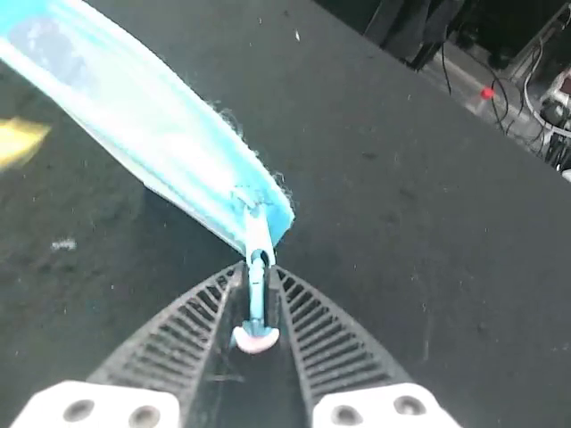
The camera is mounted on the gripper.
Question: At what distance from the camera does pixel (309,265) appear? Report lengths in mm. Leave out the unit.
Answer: 327

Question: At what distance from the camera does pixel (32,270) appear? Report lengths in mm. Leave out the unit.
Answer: 292

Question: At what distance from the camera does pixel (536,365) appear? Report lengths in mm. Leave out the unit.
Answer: 321

